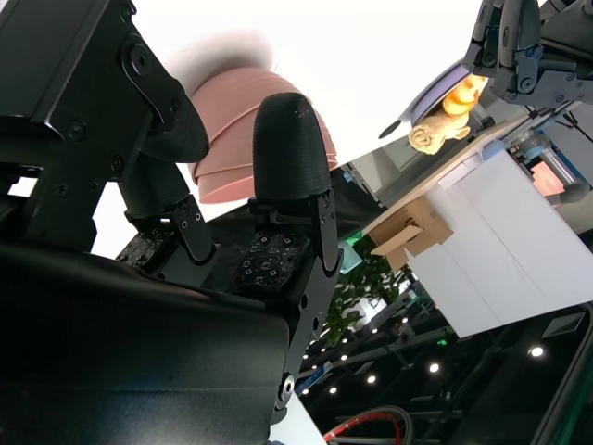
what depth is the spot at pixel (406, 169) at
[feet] 7.1 ft
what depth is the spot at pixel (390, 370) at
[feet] 14.4 ft
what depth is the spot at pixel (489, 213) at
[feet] 7.0 ft
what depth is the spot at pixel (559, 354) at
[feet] 10.8 ft
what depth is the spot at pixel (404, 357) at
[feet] 14.2 ft
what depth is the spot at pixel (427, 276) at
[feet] 8.4 ft
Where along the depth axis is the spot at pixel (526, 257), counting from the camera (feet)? 6.8 ft
